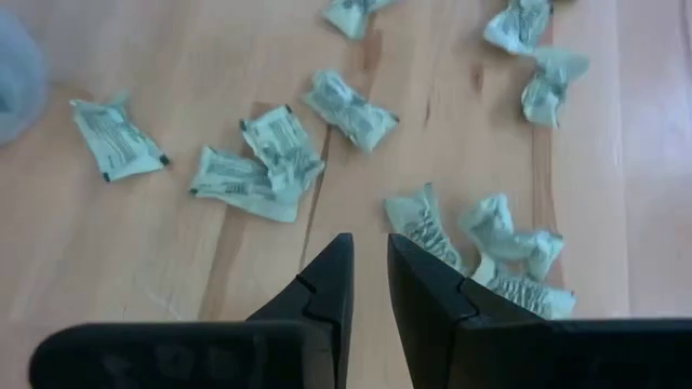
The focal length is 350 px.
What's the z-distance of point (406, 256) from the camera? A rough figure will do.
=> 9 centimetres.
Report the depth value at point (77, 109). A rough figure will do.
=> 18 centimetres.
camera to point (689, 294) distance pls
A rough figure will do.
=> 19 centimetres.
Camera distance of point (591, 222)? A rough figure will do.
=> 20 centimetres.
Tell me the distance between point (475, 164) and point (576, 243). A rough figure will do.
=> 7 centimetres.
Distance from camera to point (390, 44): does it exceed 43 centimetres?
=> Nope.
